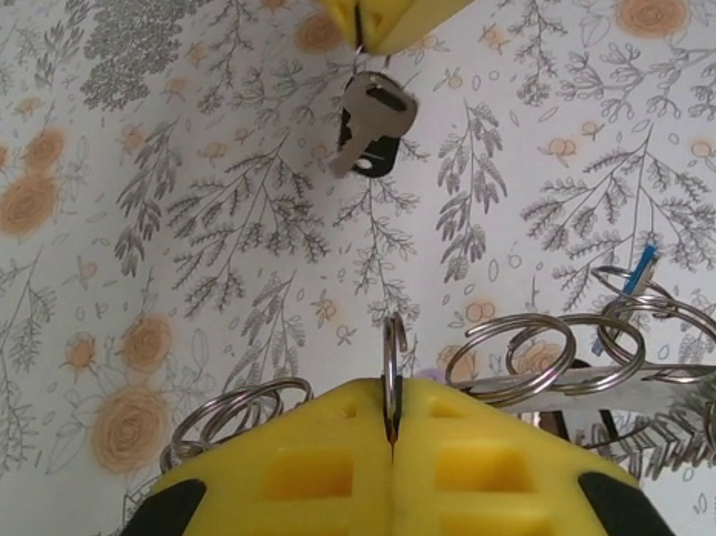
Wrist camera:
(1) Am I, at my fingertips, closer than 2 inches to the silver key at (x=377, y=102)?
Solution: No
